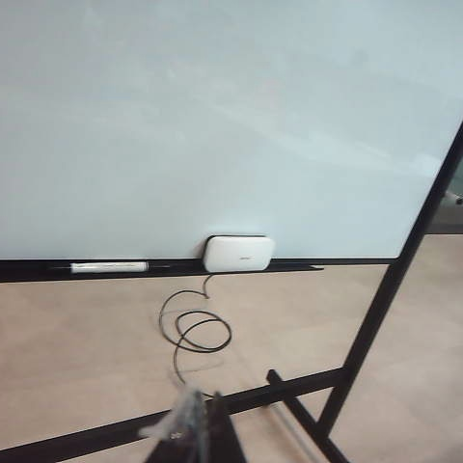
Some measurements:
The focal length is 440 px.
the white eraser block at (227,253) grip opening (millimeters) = 62
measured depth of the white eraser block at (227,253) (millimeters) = 717
